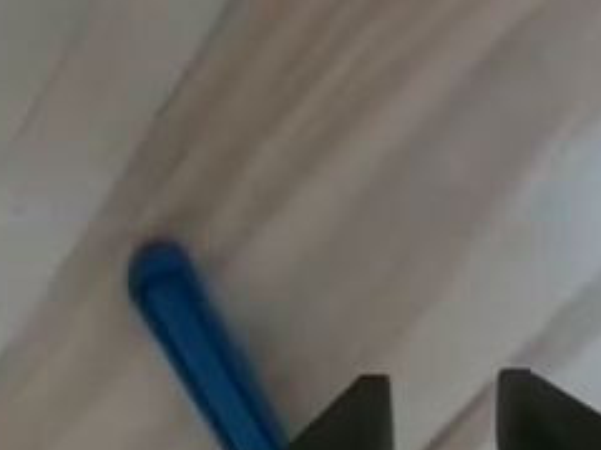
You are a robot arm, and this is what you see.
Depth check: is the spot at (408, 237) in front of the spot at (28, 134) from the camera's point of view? no
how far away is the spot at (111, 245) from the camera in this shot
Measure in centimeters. 13.1 cm
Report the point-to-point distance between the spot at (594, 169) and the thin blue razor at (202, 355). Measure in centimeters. 7.7 cm
